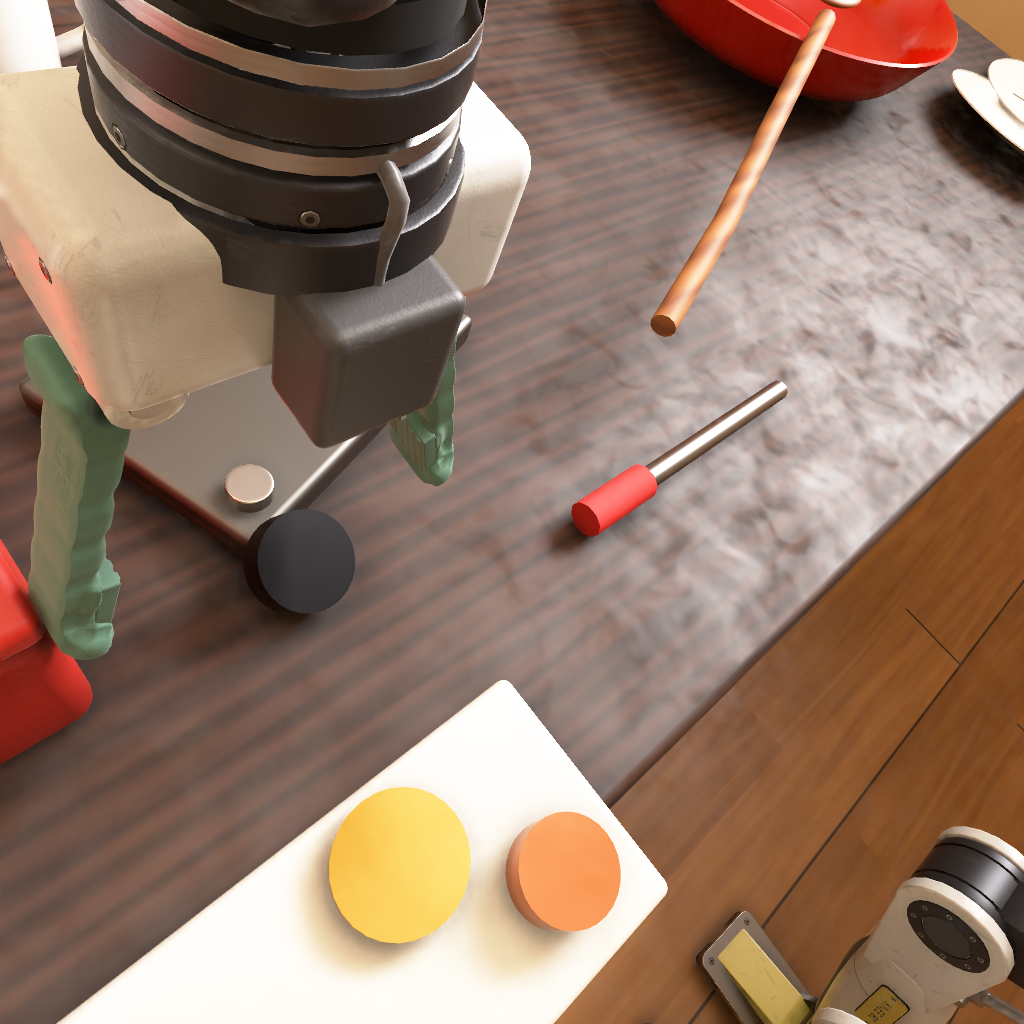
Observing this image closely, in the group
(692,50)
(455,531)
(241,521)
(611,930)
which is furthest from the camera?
(692,50)

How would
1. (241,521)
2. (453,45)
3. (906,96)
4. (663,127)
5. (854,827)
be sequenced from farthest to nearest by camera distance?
(854,827)
(906,96)
(663,127)
(241,521)
(453,45)

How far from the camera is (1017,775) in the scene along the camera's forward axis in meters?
1.330

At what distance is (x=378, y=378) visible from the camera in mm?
147

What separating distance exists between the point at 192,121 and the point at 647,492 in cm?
34.0

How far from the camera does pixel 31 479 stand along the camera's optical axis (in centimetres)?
34.7

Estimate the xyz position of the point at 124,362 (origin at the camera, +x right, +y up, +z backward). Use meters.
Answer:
(-0.069, 0.027, -0.131)

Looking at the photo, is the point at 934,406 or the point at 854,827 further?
the point at 854,827

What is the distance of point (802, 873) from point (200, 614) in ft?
3.655

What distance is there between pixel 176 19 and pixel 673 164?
1.979 ft

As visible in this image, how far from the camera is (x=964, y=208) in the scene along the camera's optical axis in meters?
0.733

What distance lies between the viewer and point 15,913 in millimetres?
268

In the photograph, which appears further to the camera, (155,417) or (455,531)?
(455,531)

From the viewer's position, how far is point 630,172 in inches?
23.84

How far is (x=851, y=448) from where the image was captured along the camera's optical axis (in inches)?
20.23

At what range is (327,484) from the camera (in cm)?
38.0

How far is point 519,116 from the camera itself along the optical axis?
1.974 feet

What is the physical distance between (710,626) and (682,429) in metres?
0.136

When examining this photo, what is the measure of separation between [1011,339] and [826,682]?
2.712 feet

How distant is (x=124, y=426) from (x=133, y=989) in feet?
0.712

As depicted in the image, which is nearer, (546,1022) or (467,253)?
(467,253)

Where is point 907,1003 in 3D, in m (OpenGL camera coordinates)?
(0.381, -0.474, -0.709)

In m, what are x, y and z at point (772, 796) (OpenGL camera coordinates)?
(0.419, -0.457, -1.181)
